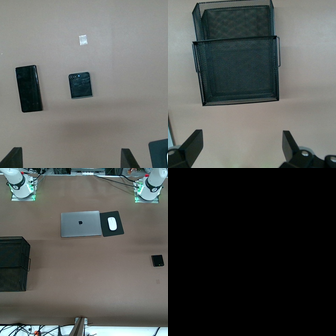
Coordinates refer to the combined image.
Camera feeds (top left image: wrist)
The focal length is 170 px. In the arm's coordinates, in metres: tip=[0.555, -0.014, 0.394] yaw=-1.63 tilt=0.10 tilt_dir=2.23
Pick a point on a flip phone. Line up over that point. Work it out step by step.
Flip phone: at (80, 85)
Where the gripper would land: (88, 89)
Offset right in the image ≈ -0.025 m
Offset up in the image ≈ 0.015 m
Image right, in the arm's axes = (cos(yaw), sin(yaw)) = (cos(-1.63), sin(-1.63)) = (-0.059, -0.998)
Image up, in the arm's axes = (-sin(yaw), cos(yaw)) = (0.998, -0.059)
Move = offset right · image right + offset up · image up = -0.025 · (-0.059, -0.998) + 0.015 · (0.998, -0.059) = (0.016, 0.024) m
Target = tip + move = (0.555, -0.014) + (0.016, 0.024) = (0.571, 0.010) m
Length of the move = √(0.016² + 0.024²) = 0.029 m
Already lined up (within 0.02 m)? 0.029 ≥ 0.02, so no
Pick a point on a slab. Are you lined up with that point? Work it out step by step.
Slab: at (28, 89)
Where the gripper would land: (88, 89)
Offset right in the image ≈ -0.202 m
Offset up in the image ≈ 0.004 m
Image right, in the arm's axes = (cos(yaw), sin(yaw)) = (cos(-1.63), sin(-1.63)) = (-0.059, -0.998)
Image up, in the arm's axes = (-sin(yaw), cos(yaw)) = (0.998, -0.059)
Move = offset right · image right + offset up · image up = -0.202 · (-0.059, -0.998) + 0.004 · (0.998, -0.059) = (0.016, 0.201) m
Target = tip + move = (0.555, -0.014) + (0.016, 0.201) = (0.571, 0.187) m
Length of the move = √(0.016² + 0.201²) = 0.202 m
Lined up (within 0.02 m)? 0.202 ≥ 0.02, so no
